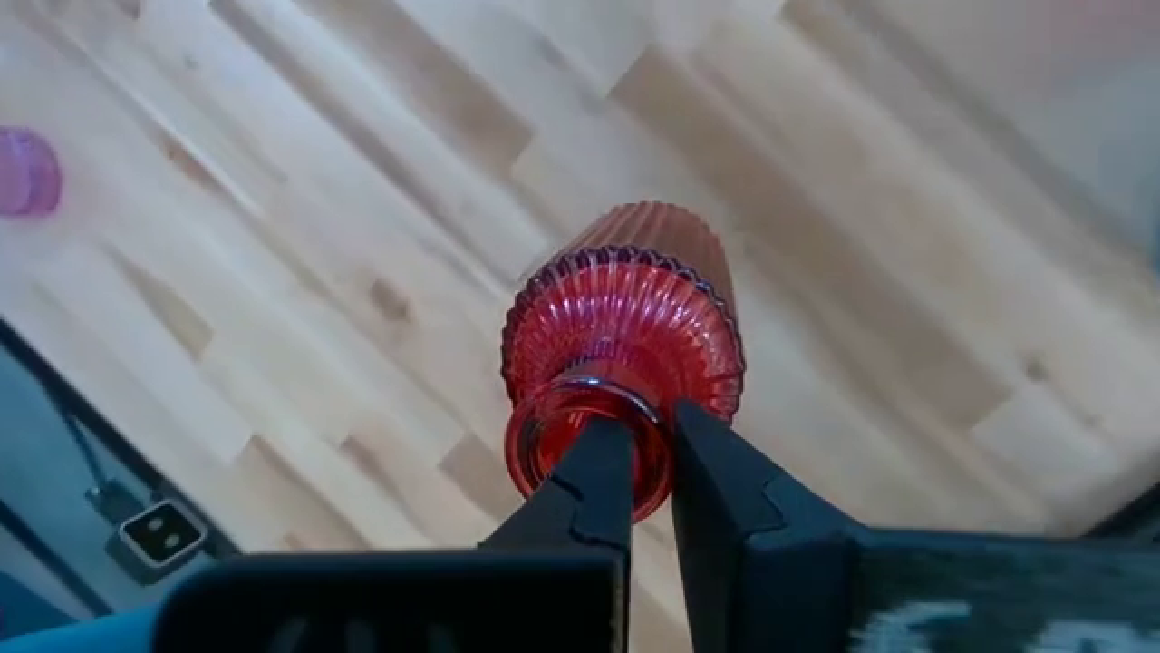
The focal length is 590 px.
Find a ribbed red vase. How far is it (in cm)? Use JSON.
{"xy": [622, 338], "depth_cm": 11.7}
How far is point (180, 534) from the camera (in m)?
0.446
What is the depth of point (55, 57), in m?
0.423
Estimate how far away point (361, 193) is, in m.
0.392
